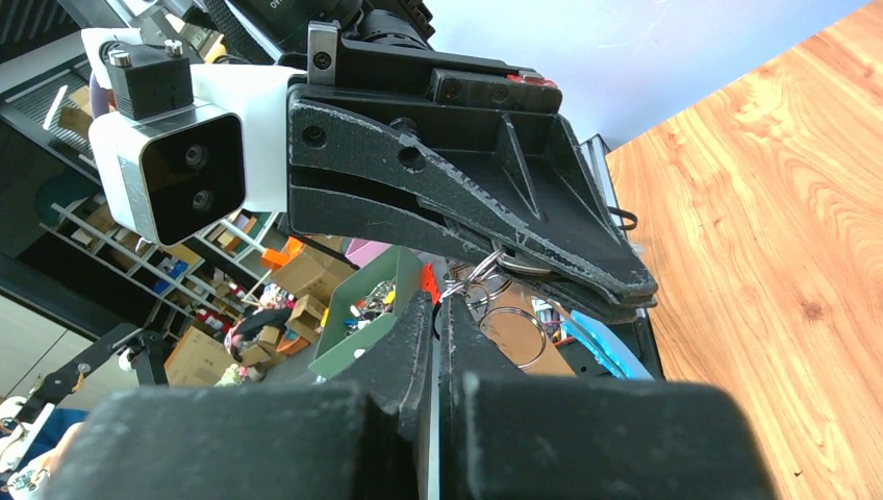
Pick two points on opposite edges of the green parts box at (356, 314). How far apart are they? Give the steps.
Physical size: about 23.2 cm
Edge pixels: (317, 351), (418, 258)
Apparent size = sqrt((418 - 317)^2 + (351 - 258)^2) = 137 px
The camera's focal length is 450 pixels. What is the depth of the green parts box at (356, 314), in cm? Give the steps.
Distance from the camera = focal length * physical size / apparent size = 450 * 23.2 / 137 = 76.2 cm
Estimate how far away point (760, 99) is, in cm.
50.3
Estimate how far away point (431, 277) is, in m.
0.755
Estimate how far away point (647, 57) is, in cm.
59.5
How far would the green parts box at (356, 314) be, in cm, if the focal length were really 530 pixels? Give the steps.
Distance from the camera = focal length * physical size / apparent size = 530 * 23.2 / 137 = 89.8 cm
